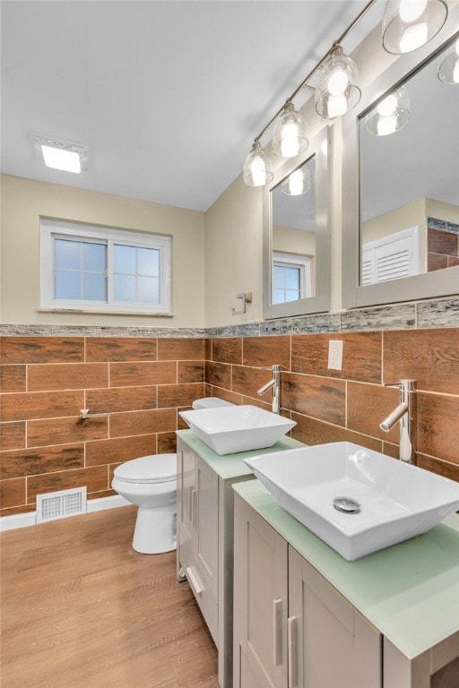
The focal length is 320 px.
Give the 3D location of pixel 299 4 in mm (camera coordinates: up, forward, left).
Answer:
(1185, 1098, -245)

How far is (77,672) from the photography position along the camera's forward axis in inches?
47.4

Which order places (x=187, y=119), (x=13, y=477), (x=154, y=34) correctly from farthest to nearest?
1. (x=13, y=477)
2. (x=187, y=119)
3. (x=154, y=34)

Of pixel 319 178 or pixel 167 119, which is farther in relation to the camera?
pixel 167 119

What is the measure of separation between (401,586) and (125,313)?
2311 mm

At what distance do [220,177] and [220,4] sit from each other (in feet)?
3.71

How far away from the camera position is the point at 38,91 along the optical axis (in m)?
1.48

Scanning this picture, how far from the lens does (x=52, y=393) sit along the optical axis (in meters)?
2.25

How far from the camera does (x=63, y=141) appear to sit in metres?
1.83

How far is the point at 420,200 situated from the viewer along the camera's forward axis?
1014mm

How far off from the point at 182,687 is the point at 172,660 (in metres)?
0.11

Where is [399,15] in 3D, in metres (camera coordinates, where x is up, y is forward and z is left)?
(0.86, 0.83, -0.45)

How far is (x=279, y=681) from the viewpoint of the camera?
0.76m

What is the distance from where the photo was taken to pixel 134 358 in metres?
2.49

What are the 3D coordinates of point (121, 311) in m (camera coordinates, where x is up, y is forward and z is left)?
(0.26, 2.48, 0.85)

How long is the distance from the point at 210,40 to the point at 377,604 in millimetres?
1814

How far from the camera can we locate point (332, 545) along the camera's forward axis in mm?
647

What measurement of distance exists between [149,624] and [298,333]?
148 centimetres

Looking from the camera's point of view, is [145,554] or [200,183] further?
[200,183]

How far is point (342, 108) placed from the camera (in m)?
1.09

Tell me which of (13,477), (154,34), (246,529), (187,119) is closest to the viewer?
(246,529)

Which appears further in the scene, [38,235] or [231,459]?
[38,235]

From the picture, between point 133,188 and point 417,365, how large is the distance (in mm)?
2267
